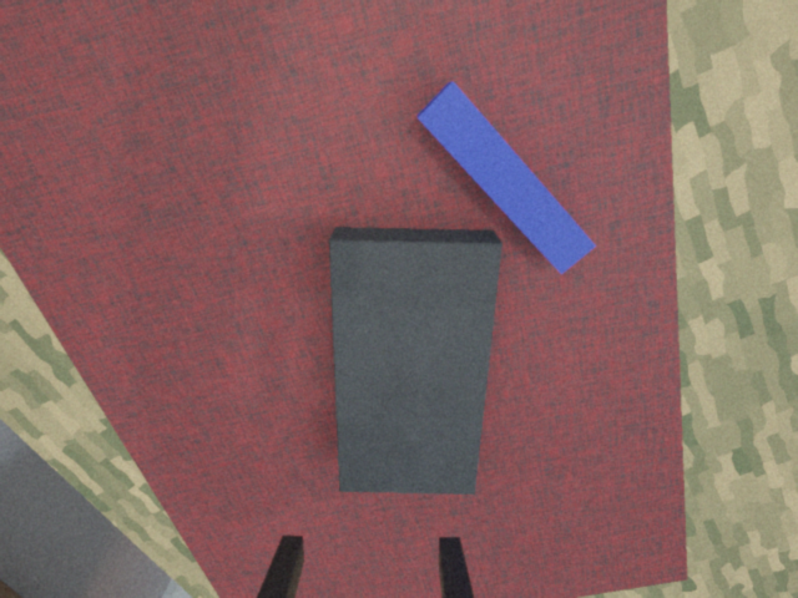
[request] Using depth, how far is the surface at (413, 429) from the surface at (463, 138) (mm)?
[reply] 170
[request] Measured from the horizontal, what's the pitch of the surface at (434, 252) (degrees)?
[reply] 0
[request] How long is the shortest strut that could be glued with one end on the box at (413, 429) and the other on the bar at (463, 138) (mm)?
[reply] 11
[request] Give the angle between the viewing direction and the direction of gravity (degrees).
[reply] 24
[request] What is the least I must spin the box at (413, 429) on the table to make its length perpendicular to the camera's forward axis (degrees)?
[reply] 89
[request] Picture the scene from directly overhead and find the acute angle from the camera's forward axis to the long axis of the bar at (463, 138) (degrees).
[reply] 46
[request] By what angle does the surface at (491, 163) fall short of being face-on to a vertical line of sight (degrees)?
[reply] 0
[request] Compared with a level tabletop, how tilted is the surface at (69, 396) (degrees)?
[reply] 0
